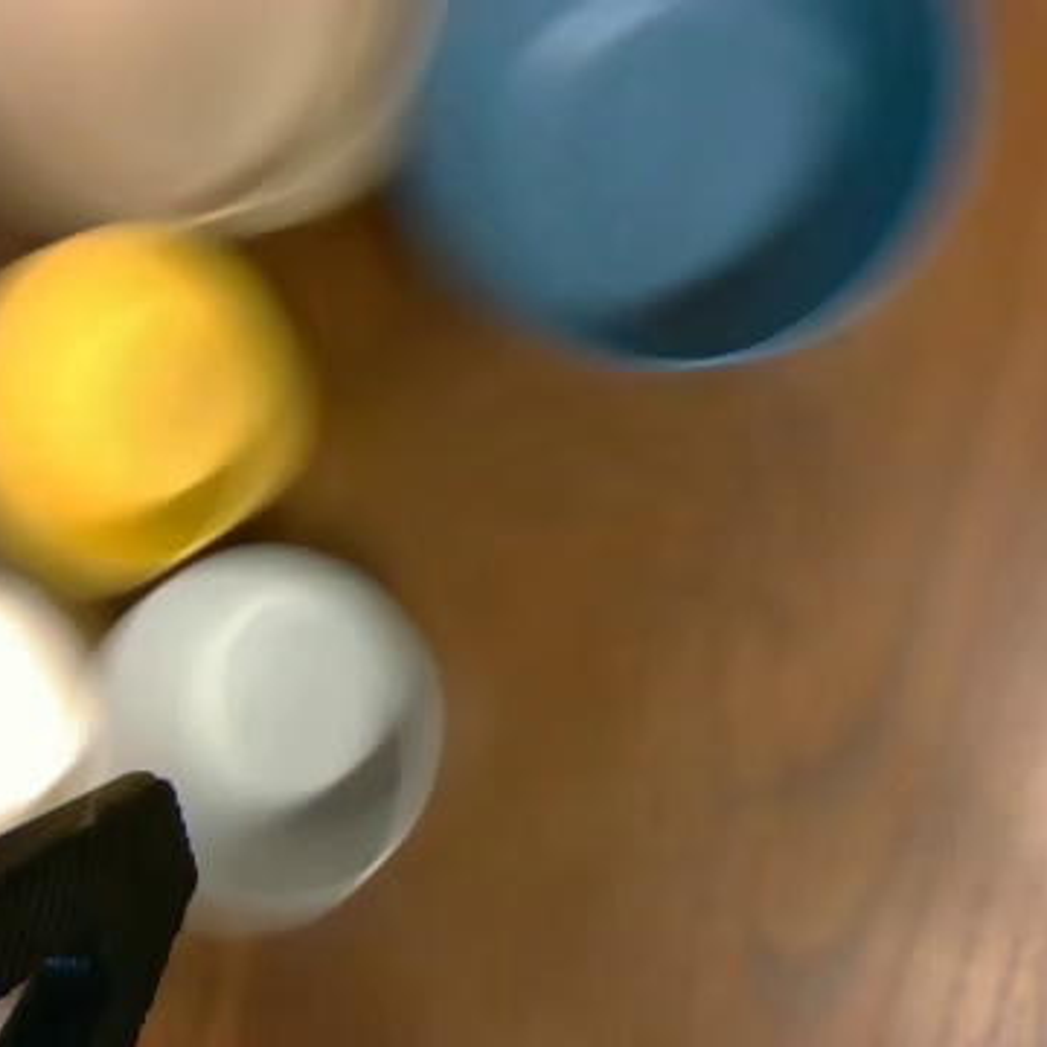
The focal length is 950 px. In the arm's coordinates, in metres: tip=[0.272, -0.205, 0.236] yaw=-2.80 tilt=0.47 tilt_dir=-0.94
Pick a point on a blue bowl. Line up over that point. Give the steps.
Blue bowl: at (687, 158)
Where the gripper would land: (726, 634)
Gap right in the picture ≈ -0.015 m
Gap up in the picture ≈ 0.171 m
Picture right, in the arm's axes = (cos(yaw), sin(yaw)) = (cos(-2.80), sin(-2.80)) = (-0.942, -0.335)
Picture up, in the arm's axes = (-sin(yaw), cos(yaw)) = (0.335, -0.942)
Move = gap right × picture right + gap up × picture up = -0.015 × (-0.942, -0.335) + 0.171 × (0.335, -0.942) = (0.071, -0.156) m
Goal = tip + move = (0.272, -0.205) + (0.071, -0.156) = (0.343, -0.361) m
Distance to move = √(0.071² + (-0.156)²) = 0.171 m
Lined up before moving (within 0.02 m)? 0.171 ≥ 0.02, so no
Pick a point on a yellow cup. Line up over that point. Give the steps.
Yellow cup: at (120, 426)
Where the gripper would land: (726, 634)
Gap right in the picture ≈ -0.235 m
Gap up in the picture ≈ 0.076 m
Picture right, in the arm's axes = (cos(yaw), sin(yaw)) = (cos(-2.80), sin(-2.80)) = (-0.942, -0.335)
Picture up, in the arm's axes = (-sin(yaw), cos(yaw)) = (0.335, -0.942)
Move = gap right × picture right + gap up × picture up = -0.235 × (-0.942, -0.335) + 0.076 × (0.335, -0.942) = (0.247, 0.007) m
Goal = tip + move = (0.272, -0.205) + (0.247, 0.007) = (0.519, -0.198) m
Distance to move = √(0.247² + 0.007²) = 0.247 m
Lined up before moving (within 0.02 m)? 0.247 ≥ 0.02, so no
